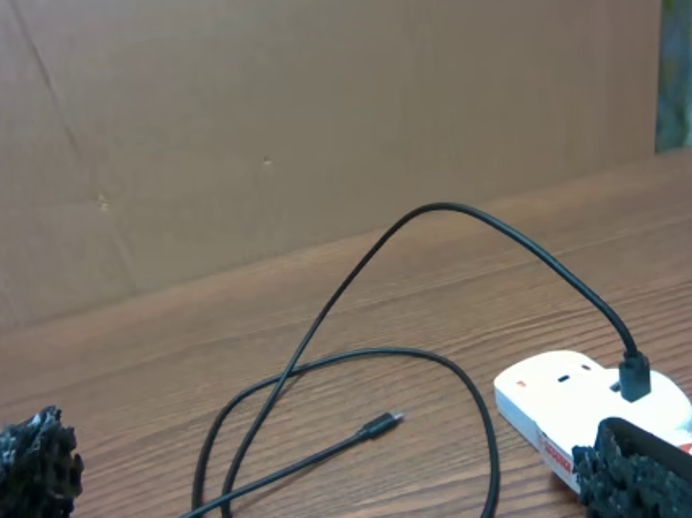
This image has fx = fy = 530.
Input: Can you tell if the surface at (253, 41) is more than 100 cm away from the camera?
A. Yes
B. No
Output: B.
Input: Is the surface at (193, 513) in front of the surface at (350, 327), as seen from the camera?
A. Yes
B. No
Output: A.
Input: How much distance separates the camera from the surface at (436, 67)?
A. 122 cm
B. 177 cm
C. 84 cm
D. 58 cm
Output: D.
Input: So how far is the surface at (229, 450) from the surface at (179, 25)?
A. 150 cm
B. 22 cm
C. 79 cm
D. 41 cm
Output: D.
